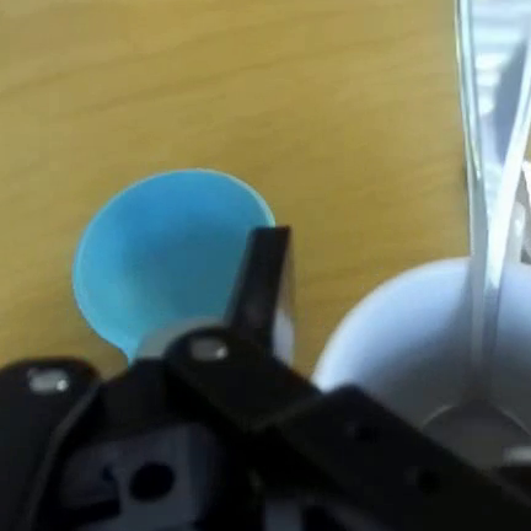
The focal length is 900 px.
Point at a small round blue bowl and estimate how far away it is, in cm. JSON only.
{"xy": [164, 241], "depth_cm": 33.0}
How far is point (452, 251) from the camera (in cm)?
34.0
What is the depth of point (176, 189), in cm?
32.7
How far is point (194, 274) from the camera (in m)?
0.33
